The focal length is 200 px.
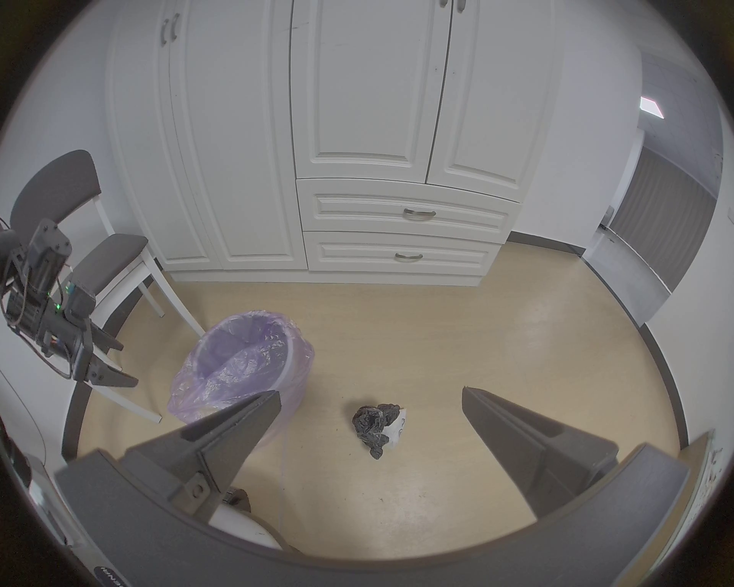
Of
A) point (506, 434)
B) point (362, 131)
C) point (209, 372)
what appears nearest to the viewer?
point (506, 434)

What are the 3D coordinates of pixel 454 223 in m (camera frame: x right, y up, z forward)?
(0.313, 0.254, 0.655)

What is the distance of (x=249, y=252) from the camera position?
28.12 inches

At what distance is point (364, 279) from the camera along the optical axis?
85.9 centimetres

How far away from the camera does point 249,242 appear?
0.683 meters

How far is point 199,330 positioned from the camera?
55.0 centimetres

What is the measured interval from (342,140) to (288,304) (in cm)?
61.3

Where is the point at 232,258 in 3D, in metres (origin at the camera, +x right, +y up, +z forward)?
(-0.568, 0.148, 0.731)

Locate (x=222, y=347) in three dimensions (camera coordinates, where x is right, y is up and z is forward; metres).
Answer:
(-0.343, -0.127, 0.396)

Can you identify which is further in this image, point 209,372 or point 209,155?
point 209,155

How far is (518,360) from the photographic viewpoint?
0.632m

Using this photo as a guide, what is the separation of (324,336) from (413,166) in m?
0.622

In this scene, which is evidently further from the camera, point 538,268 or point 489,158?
point 538,268

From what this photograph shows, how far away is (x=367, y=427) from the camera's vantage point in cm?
36.7

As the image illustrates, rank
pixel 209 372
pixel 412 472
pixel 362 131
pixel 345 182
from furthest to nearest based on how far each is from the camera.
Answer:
pixel 345 182 → pixel 362 131 → pixel 412 472 → pixel 209 372

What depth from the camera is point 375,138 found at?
1.524 ft

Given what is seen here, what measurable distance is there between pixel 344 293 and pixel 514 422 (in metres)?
0.793

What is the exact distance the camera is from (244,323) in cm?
42.9

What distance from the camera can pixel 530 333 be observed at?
72.8 cm

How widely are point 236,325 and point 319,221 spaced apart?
0.419 metres

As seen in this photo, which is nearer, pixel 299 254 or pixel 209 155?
pixel 209 155

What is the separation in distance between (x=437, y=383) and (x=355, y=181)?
0.673m

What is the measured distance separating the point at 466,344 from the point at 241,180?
96.9 centimetres
